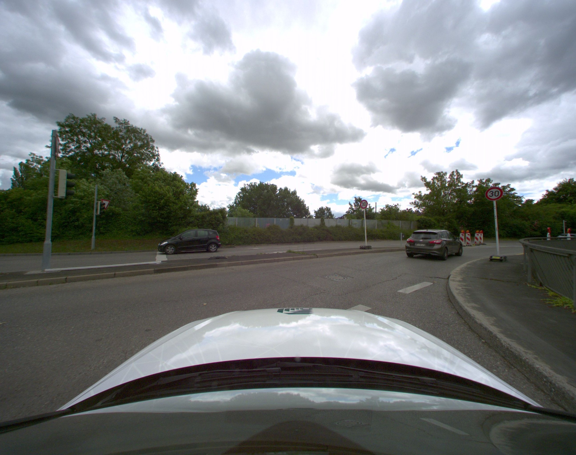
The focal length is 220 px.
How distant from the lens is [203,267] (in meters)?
7.92

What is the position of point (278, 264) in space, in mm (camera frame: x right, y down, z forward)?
(-586, 1573, 9026)

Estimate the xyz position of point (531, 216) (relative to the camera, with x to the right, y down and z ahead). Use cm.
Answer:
(3689, -150, 3327)

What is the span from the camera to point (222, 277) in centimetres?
661

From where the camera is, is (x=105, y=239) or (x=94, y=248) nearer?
(x=94, y=248)

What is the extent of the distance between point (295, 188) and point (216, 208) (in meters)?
36.4

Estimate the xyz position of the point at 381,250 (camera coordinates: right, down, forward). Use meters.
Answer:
(5.63, 1.49, 13.55)

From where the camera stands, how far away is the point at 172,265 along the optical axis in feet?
25.2

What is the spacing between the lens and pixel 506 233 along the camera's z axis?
32869 millimetres

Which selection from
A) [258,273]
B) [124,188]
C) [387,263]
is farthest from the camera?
[124,188]

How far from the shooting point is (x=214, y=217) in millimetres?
18588

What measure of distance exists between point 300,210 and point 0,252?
123 feet

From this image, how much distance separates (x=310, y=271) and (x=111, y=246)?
15.4 meters

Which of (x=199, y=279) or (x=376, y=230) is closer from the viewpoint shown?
(x=199, y=279)

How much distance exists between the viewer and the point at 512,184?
3610cm

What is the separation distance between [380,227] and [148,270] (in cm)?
2701

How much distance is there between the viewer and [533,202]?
34.0m

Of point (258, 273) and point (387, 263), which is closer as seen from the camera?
point (258, 273)

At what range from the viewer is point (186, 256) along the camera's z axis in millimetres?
12403

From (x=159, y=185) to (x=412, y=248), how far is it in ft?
61.3

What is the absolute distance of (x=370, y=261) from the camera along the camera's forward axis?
9.91 metres

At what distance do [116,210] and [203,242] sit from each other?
8790 millimetres

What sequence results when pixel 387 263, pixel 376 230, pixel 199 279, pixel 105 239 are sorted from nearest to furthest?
1. pixel 199 279
2. pixel 387 263
3. pixel 105 239
4. pixel 376 230
